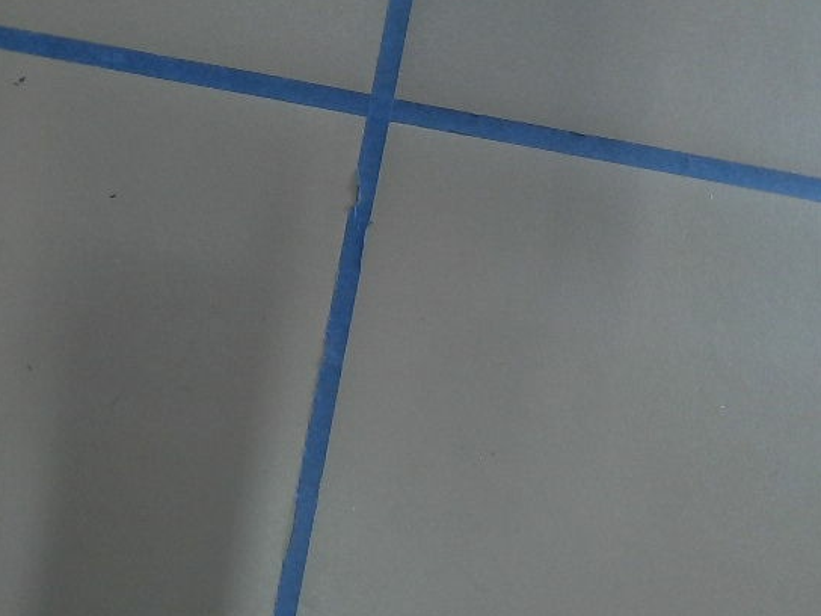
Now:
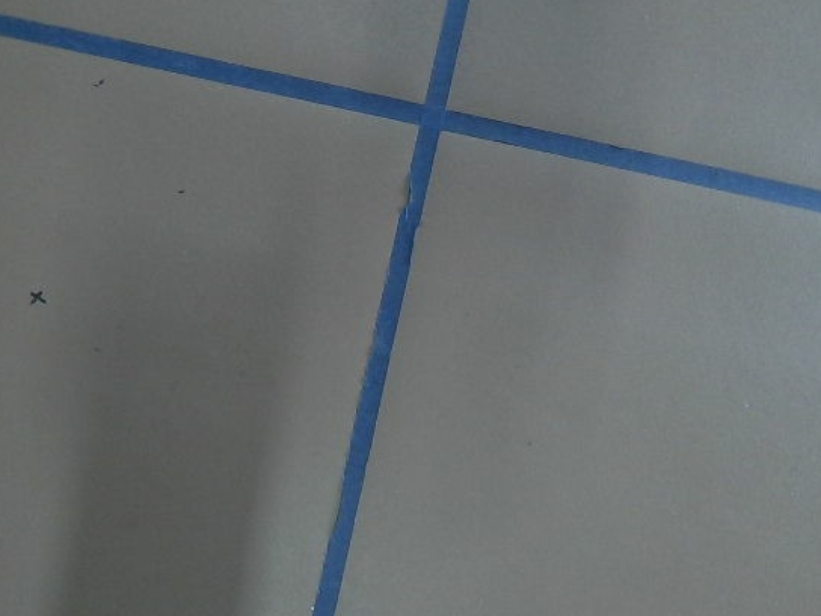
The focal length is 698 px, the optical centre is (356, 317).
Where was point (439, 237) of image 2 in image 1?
[391, 237]
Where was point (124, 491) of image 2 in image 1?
[65, 516]
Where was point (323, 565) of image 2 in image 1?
[278, 588]
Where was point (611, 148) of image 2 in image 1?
[574, 136]
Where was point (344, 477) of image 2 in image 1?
[297, 495]
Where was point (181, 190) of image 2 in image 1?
[113, 195]
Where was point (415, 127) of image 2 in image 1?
[362, 119]
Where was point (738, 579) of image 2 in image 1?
[717, 590]
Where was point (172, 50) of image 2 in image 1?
[97, 43]
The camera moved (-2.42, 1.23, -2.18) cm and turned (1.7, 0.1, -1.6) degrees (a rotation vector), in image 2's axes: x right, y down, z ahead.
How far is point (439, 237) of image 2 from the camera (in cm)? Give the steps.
In image 1: (391, 237)
Lens distortion: small
With the camera's turn undone = (391, 237) rotated by (-1.7, -0.1, 1.6) degrees = (392, 259)
Disparity in x = 392 − 439 = -47 px
Pixels from centre = 392 − 356 = 36 px
Depth = (focal length × move right − pixels from centre × move ahead) / disparity = (698 × (-2.42) − 36 × (-2.18)) / (-47) = (-1689.16 − (-78.48)) / (-47) = -1610.68 / (-47) = 34.3 cm
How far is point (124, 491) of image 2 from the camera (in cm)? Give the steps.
In image 1: (65, 516)
Lens distortion: small
With the camera's turn undone = (65, 516) rotated by (-1.7, -0.1, 1.6) degrees = (55, 530)
Disparity in x = 55 − 124 = -69 px
Pixels from centre = 55 − 356 = -301 px
Depth = (focal length × move right − pixels from centre × move ahead) / disparity = (698 × (-2.42) − (-301) × (-2.18)) / (-69) = (-1689.16 − 656.18) / (-69) = -2345.34 / (-69) = 34.0 cm
